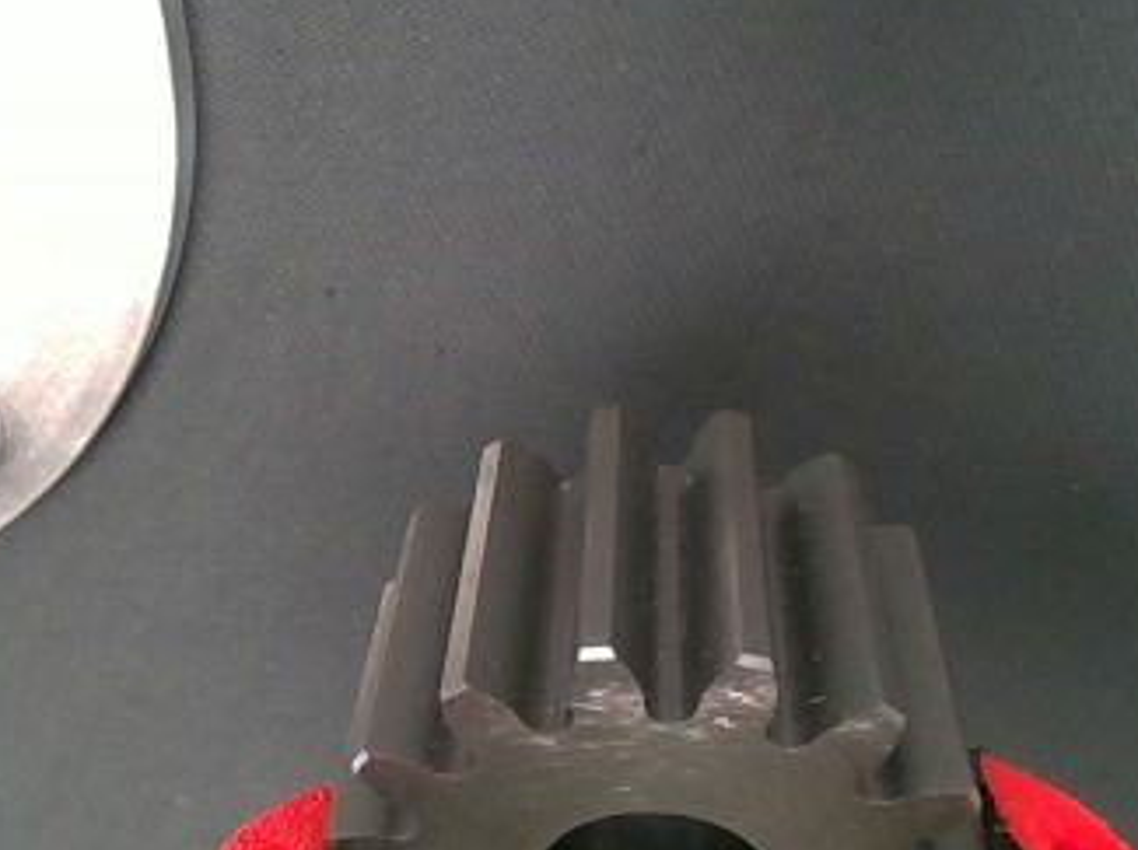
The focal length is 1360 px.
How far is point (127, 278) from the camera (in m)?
0.152
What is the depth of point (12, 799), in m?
0.198
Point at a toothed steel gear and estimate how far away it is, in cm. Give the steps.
Location: (663, 795)
Endpoints: (355, 734), (957, 734)
Size in the image = 957 - 355 = 602 px
Physical size ≈ 3.7 cm
Distance from the camera = focal length * physical size / size in the image = 1360 * 3.7 / 602 = 8.4 cm
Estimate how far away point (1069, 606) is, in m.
0.173
